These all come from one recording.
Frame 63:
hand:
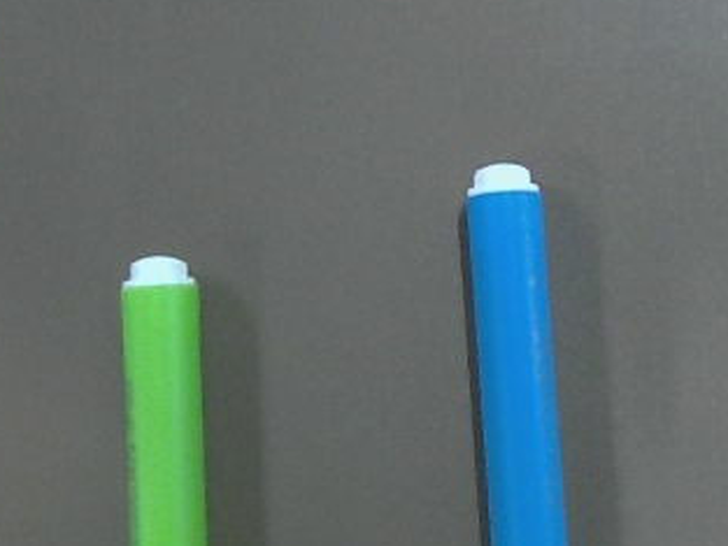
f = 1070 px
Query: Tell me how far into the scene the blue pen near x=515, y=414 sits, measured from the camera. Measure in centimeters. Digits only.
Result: 20.5
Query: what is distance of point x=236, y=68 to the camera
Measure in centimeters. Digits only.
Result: 23.3
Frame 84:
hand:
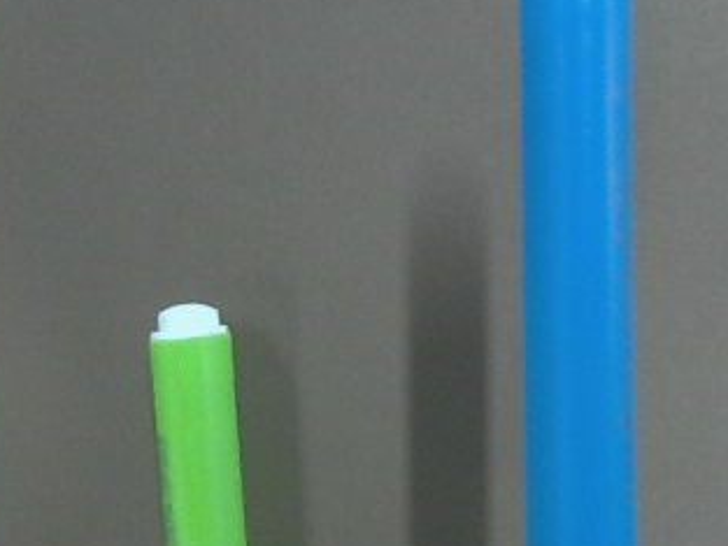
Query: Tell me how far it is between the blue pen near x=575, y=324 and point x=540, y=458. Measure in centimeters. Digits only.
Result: 1.7
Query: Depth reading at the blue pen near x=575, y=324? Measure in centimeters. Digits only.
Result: 12.5
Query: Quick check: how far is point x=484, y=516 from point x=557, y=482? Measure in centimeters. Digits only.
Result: 8.6
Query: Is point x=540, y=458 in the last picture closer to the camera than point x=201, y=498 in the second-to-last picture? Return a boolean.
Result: True
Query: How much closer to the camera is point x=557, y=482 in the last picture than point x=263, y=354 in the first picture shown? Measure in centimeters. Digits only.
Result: 10.1
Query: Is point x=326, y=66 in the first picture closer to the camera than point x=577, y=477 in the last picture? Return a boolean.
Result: False
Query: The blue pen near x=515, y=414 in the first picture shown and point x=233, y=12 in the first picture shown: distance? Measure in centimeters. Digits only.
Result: 10.5
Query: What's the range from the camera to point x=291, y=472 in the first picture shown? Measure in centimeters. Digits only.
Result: 22.7
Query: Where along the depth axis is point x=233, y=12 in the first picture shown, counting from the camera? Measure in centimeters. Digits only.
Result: 23.4
